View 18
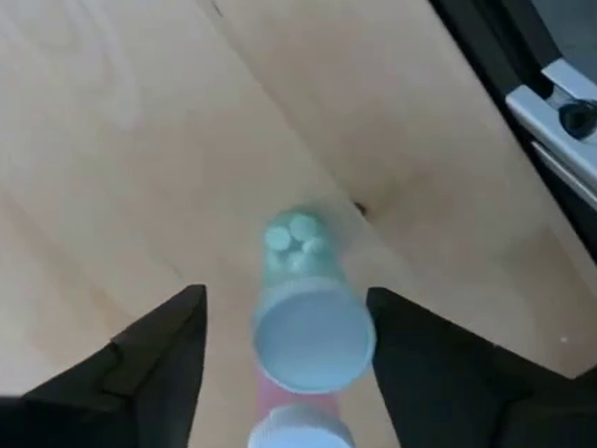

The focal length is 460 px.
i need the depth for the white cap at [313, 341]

~10 cm

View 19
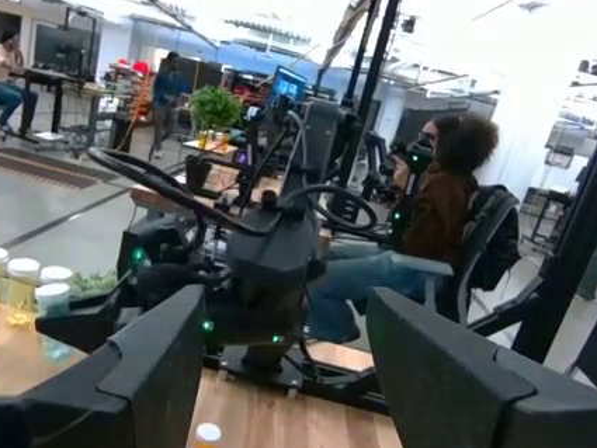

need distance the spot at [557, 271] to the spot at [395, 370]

~63 cm

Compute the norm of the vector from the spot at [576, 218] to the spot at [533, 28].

~470 cm

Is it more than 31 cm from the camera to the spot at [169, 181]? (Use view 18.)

no

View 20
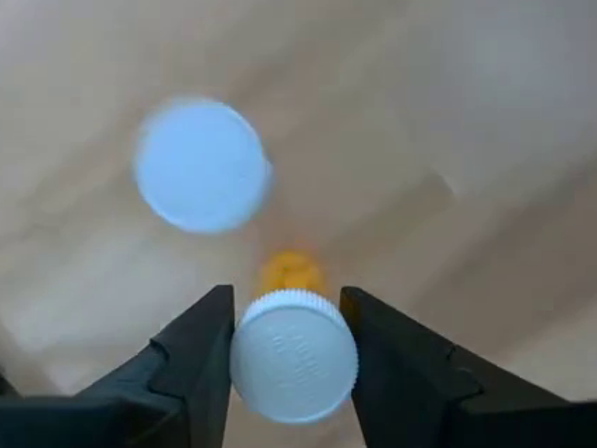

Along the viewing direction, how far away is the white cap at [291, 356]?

~8 cm

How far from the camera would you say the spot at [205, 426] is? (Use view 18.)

~19 cm

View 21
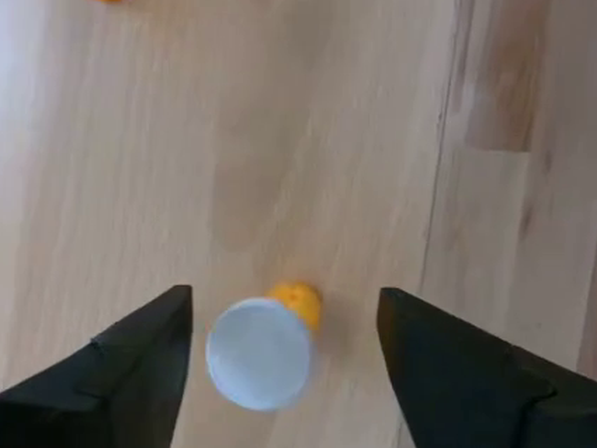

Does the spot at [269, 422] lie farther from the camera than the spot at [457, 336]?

yes

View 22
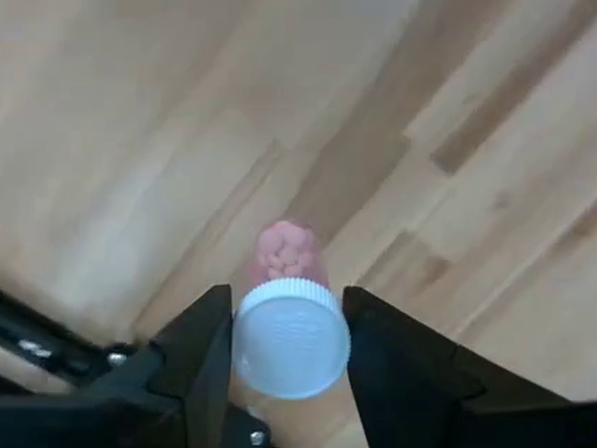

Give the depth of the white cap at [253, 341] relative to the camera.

~10 cm

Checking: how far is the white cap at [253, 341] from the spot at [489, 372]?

~5 cm

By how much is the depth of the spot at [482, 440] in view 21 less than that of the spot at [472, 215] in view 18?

10 cm

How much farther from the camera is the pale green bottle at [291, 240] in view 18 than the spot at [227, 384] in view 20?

7 cm

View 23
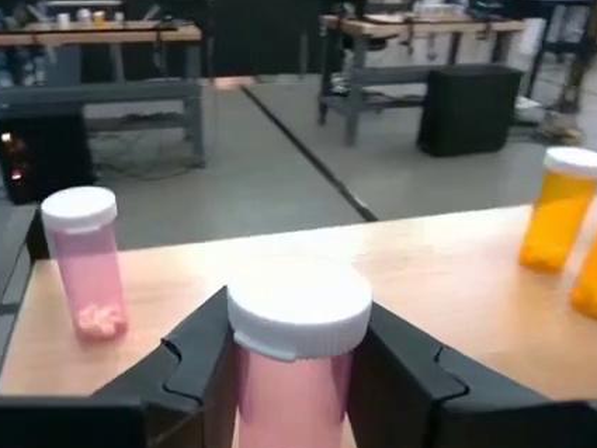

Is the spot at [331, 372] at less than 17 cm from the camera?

yes

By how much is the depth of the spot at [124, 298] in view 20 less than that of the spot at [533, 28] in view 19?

436 cm

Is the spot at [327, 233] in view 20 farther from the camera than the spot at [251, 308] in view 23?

yes

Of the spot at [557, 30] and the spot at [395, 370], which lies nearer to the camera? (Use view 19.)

the spot at [395, 370]

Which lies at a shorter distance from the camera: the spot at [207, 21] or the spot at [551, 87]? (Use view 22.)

the spot at [207, 21]

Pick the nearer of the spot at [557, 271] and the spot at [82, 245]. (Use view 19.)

the spot at [557, 271]

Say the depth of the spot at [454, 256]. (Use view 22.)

~31 cm

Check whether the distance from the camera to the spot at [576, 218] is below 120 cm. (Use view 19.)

yes

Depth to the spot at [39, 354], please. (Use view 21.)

~18 cm

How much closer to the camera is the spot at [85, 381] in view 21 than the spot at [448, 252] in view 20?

11 cm

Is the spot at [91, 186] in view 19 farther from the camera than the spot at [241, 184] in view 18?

yes

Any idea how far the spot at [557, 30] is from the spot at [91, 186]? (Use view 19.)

~461 cm

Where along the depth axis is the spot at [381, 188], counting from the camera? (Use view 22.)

~28 cm

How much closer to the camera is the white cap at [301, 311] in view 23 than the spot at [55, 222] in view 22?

17 cm

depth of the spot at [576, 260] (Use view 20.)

~17 cm

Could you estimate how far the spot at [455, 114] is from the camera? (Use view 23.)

~298 cm

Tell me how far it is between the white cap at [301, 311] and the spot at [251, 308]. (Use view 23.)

~1 cm

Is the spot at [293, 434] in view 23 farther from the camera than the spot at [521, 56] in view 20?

no

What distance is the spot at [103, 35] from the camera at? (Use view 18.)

~14 cm

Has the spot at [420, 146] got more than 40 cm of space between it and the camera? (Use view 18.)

no

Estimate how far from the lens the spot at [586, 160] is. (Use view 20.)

~16 cm

